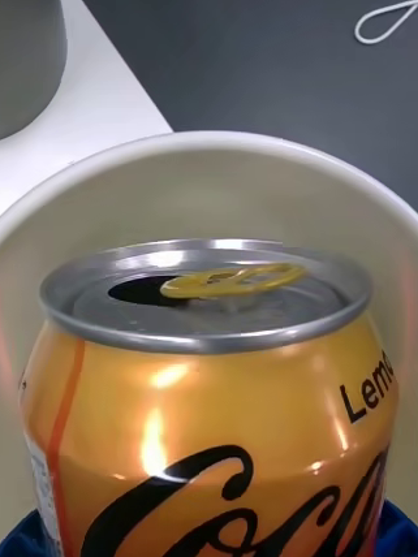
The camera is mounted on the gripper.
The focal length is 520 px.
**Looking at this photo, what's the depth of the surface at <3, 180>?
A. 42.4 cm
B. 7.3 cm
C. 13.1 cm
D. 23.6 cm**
A. 42.4 cm

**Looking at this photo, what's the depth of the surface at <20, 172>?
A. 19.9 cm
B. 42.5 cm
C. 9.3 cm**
B. 42.5 cm

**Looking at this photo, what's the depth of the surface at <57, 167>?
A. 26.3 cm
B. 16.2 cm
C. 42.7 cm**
C. 42.7 cm

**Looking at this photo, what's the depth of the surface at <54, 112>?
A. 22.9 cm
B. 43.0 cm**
B. 43.0 cm

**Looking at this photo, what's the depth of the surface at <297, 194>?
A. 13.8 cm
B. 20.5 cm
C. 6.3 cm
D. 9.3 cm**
B. 20.5 cm

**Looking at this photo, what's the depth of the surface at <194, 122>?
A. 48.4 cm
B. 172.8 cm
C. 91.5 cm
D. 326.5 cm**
A. 48.4 cm

